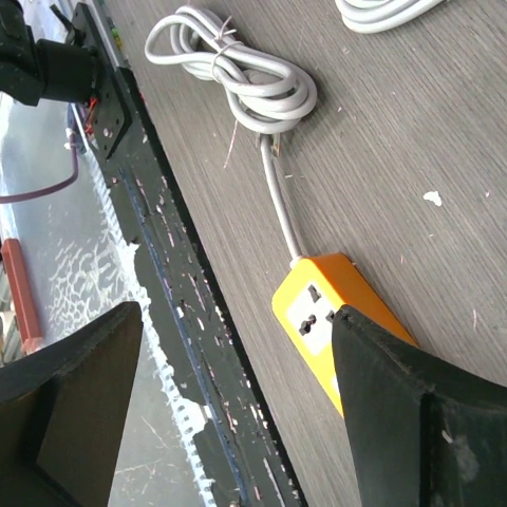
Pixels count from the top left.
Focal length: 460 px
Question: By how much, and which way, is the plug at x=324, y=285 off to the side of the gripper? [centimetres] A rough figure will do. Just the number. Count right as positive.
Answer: 5

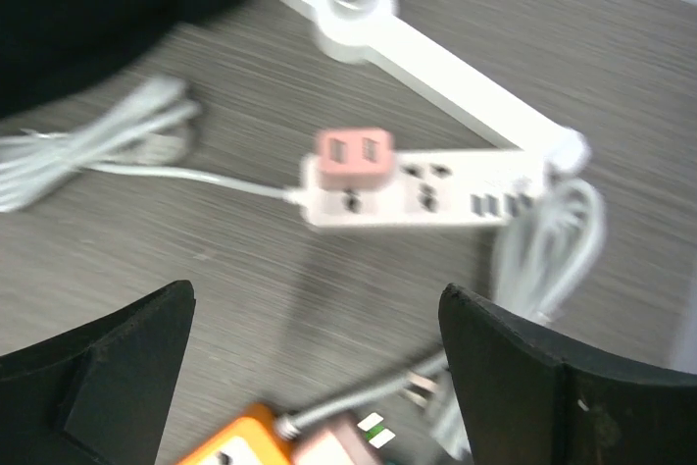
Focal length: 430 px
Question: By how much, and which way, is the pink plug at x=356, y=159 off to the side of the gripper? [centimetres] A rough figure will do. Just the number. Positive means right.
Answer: 2

